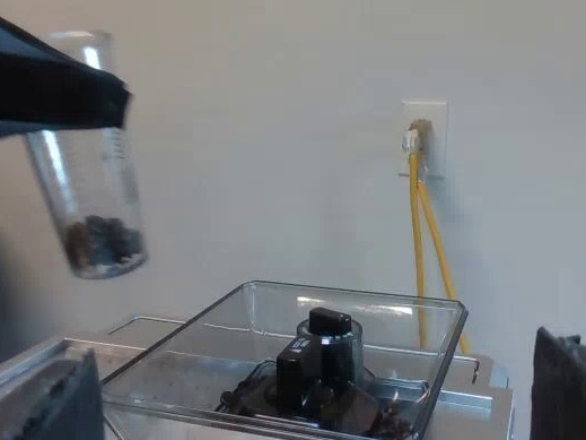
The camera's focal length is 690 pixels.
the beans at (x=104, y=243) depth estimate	33 centimetres
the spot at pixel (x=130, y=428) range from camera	28 centimetres
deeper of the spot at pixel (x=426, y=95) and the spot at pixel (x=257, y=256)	the spot at pixel (x=257, y=256)
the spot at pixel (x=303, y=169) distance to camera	117 centimetres
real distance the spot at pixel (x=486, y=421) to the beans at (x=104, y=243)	22 centimetres
